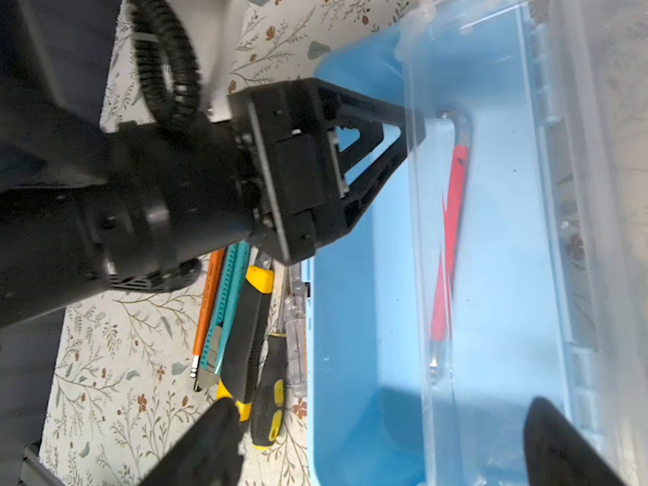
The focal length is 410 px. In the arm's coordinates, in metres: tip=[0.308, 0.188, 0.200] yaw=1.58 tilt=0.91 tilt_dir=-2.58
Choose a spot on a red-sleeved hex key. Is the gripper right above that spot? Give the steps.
Red-sleeved hex key: pixel (451, 236)
Where the gripper would land: (551, 351)
Offset right in the picture ~ -0.059 m
Offset up in the picture ~ 0.070 m
Picture right, in the arm's axes = (cos(yaw), sin(yaw)) = (cos(1.58), sin(1.58)) = (-0.009, 1.000)
Picture up, in the arm's axes = (-sin(yaw), cos(yaw)) = (-1.000, -0.009)
Move = offset right * picture right + offset up * picture up = -0.059 * (-0.009, 1.000) + 0.070 * (-1.000, -0.009) = (-0.069, -0.060) m
New position = tip + move = (0.308, 0.188) + (-0.069, -0.060) = (0.239, 0.128) m
Length of the move = sqrt((-0.069)**2 + (-0.060)**2) = 0.091 m
Lined up (within 0.02 m)? 0.091 >= 0.02, so no
